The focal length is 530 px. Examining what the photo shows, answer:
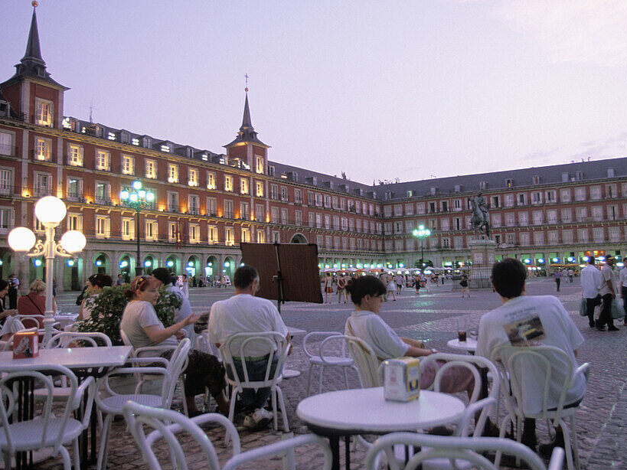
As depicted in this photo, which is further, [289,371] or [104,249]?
[104,249]

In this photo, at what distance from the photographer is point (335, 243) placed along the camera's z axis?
2320 inches

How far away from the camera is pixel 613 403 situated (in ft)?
15.1

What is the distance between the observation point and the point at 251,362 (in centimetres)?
415

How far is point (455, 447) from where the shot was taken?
1445mm

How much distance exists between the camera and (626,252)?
5339 centimetres

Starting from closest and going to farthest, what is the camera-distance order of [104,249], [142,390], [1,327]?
[142,390]
[1,327]
[104,249]

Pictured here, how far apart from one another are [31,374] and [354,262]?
5954cm

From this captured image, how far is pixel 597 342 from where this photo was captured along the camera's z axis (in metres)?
8.04

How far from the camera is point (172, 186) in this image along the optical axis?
41923 millimetres

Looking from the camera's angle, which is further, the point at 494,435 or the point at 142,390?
the point at 142,390

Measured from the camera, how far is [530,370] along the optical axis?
9.77 feet

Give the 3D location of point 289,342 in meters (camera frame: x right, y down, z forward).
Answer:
(-0.19, 0.87, 4.38)

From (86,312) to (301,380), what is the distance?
2.50 m

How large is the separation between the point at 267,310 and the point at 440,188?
6323cm

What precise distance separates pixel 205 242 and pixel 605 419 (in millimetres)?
41210

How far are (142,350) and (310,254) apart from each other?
2304 millimetres

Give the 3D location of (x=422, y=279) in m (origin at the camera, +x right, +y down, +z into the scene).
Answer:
(8.45, 3.38, 40.67)

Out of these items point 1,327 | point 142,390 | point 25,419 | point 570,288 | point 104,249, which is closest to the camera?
point 25,419

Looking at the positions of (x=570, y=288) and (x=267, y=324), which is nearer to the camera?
(x=267, y=324)

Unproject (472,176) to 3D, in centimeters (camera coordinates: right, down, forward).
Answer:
(1969, -723, 6450)

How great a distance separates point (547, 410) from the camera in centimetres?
296

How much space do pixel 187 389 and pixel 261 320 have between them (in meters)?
1.00
